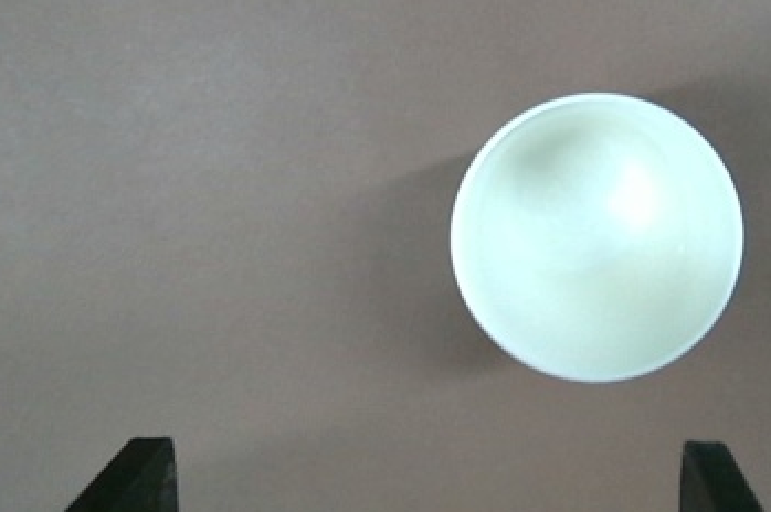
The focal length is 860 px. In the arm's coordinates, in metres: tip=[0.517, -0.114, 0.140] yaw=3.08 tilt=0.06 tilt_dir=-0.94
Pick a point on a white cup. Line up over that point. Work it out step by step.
White cup: at (595, 221)
Where the gripper would land: (469, 315)
Error right in the image ≈ 0.046 m
Error up in the image ≈ 0.034 m
Image right, in the arm's axes = (cos(yaw), sin(yaw)) = (cos(3.08), sin(3.08)) = (-0.998, 0.062)
Image up, in the arm's axes = (-sin(yaw), cos(yaw)) = (-0.062, -0.998)
Move = error right * image right + error up * image up = 0.046 * (-0.998, 0.062) + 0.034 * (-0.062, -0.998) = (-0.048, -0.031) m
New position = tip + move = (0.517, -0.114) + (-0.048, -0.031) = (0.469, -0.145) m
Length of the move = sqrt((-0.048)^2 + (-0.031)^2) = 0.057 m
Lined up to begin with (within 0.02 m)? 0.057 >= 0.02, so no
